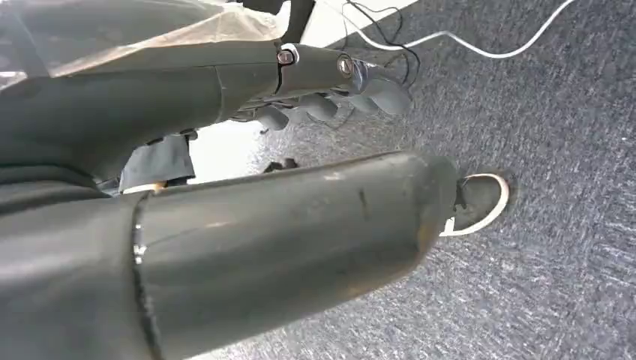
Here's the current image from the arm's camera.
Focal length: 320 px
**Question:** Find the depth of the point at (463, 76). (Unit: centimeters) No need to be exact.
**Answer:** 68 cm.

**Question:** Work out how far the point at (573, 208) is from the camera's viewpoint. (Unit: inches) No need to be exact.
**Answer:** 19 in.

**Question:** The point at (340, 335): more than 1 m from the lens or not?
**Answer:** No.

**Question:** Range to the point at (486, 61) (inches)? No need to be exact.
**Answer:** 26 in.

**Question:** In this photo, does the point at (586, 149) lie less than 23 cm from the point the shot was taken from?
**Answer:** No.

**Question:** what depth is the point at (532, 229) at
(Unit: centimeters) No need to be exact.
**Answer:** 50 cm.

